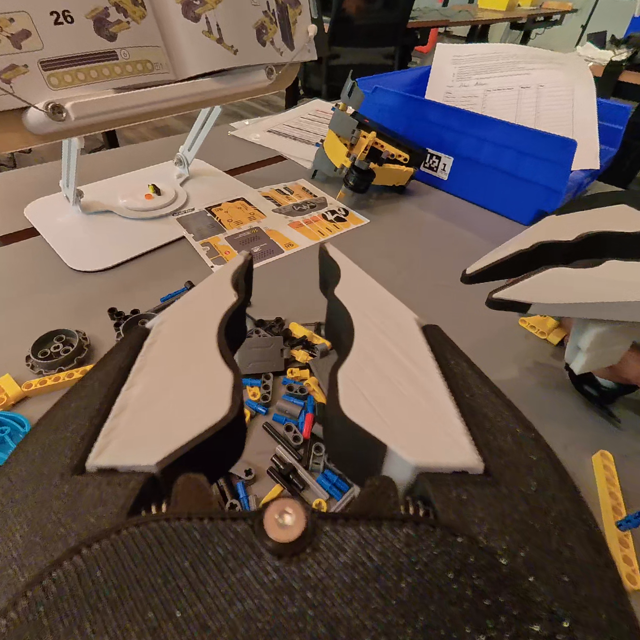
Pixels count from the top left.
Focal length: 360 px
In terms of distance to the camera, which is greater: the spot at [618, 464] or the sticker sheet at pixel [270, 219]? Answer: The sticker sheet at pixel [270, 219]
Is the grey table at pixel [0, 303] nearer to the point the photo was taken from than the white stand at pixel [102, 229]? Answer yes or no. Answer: Yes
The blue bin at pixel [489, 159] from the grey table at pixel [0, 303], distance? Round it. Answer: Approx. 20 in
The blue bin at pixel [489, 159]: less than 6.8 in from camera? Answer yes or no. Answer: No
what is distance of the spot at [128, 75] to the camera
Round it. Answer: Approx. 9 in
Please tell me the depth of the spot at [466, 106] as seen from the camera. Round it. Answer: Approx. 21 in
